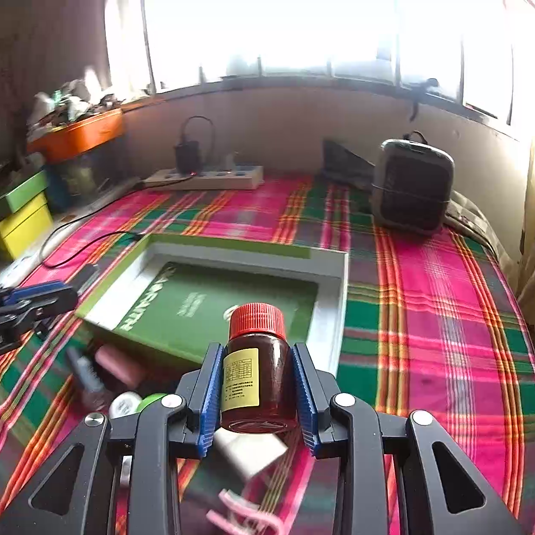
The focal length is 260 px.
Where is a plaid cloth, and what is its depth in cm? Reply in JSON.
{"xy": [437, 338], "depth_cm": 20.6}
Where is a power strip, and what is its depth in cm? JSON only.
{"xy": [247, 177], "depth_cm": 45.8}
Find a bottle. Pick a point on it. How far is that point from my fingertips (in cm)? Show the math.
Where the fingertips would meet: pixel (256, 357), depth ≈ 12.9 cm
Bottle: pixel (257, 392), depth ≈ 8.7 cm
Ahead = object depth - fingertip depth = 8.7 - 12.9 = -4.2 cm
Right of the fingertips ≈ 0.0 cm
Down from the fingertips ≈ 0.1 cm
Distance = sqrt(ahead^2 + right^2 + down^2) = sqrt((-4.2)^2 + 0.0^2 + 0.1^2) = 4.2 cm
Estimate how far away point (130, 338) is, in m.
0.192
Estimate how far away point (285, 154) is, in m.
0.507
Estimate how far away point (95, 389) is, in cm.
17.0
